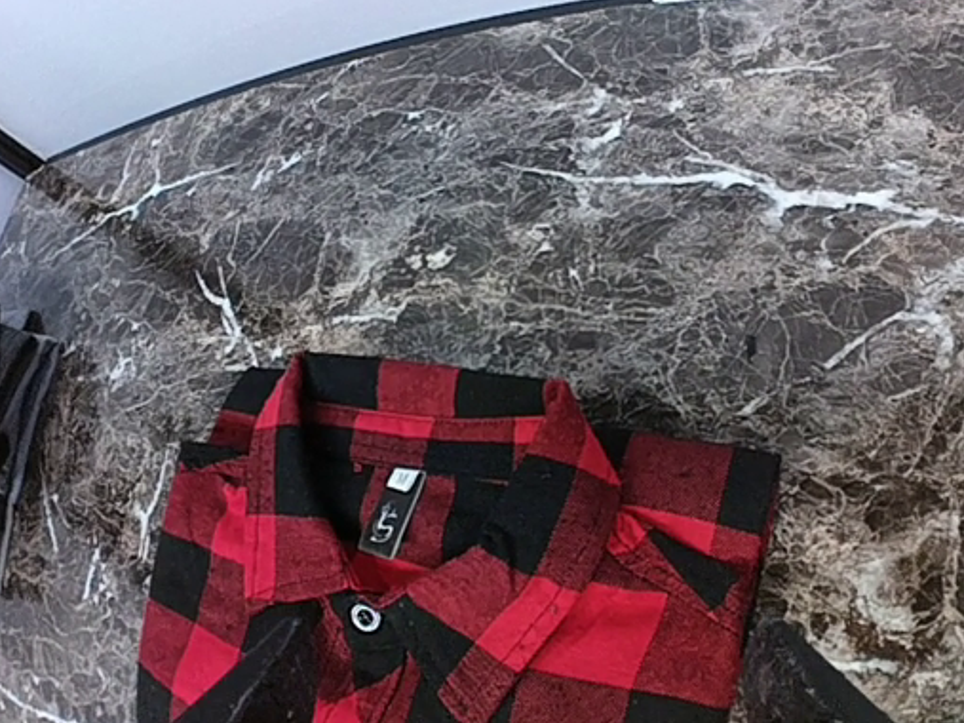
[request] If the end effector travels 0.069 meters straight along where it's pointed, does it stop short of the white tag seen at (404,476)?
(A) No (B) Yes
[reply] B
[request] Sideways distance, fingertips to the white tag seen at (404,476)?
(A) right 0.05 meters (B) left 0.05 meters
[reply] B
[request] How far ahead of the fingertips is the red-and-black flannel shirt seen at (559,600), measured along the gripper's pointing direction?
(A) 0.09 meters (B) 0.04 meters (C) 0.01 meters (D) 0.02 meters
[reply] A
